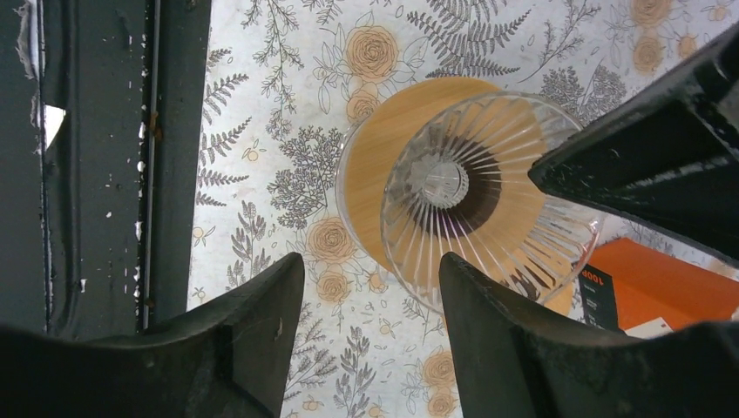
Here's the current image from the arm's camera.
In this picture, how far from the camera is point (117, 110)? (in m)
The distance from the camera to point (117, 110) comes out to 0.257m.
Is the gap between the camera and point (17, 274) smaller than 0.5m? (yes/no)
Yes
I want the one farther from the camera, point (400, 180) or point (325, 228).
Of point (400, 180) and point (325, 228), the camera is farther from point (325, 228).
